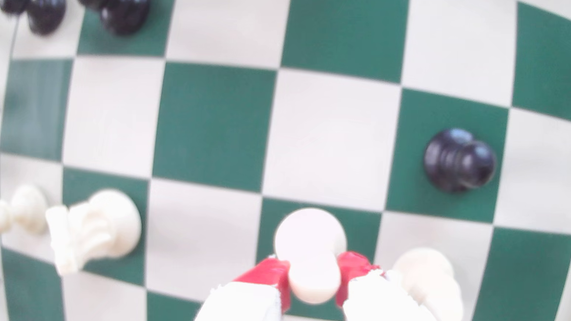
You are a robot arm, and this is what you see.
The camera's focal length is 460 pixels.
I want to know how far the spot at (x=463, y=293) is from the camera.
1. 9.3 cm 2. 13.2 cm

2

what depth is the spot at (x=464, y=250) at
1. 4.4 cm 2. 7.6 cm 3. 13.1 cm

3

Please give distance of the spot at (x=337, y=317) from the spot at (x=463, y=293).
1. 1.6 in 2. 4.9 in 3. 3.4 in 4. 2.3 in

1

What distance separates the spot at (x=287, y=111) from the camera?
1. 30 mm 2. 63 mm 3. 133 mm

3

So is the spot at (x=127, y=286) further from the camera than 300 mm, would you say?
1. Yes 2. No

2

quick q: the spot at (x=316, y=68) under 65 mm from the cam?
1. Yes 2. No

2

